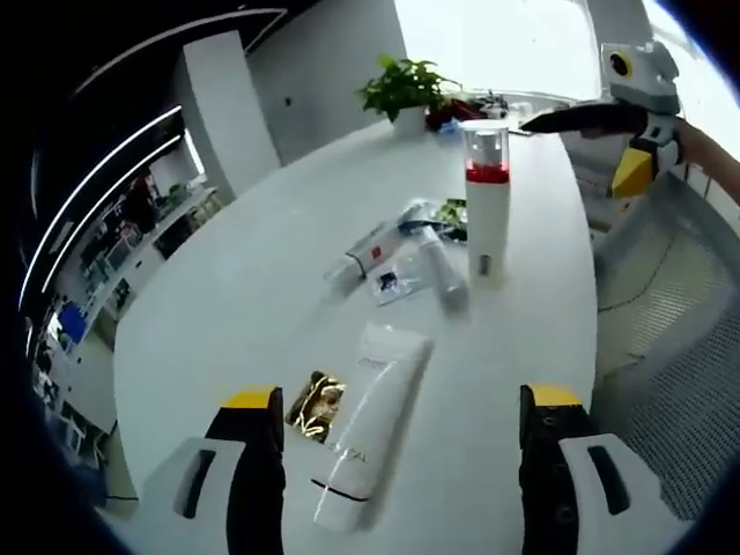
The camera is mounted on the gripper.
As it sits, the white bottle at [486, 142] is 6.4 in tall.
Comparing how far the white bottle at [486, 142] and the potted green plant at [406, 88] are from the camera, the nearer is the white bottle.
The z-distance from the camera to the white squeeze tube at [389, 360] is 7.8 in.
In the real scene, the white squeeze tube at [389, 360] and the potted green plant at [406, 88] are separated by 35.0 in, point to point.
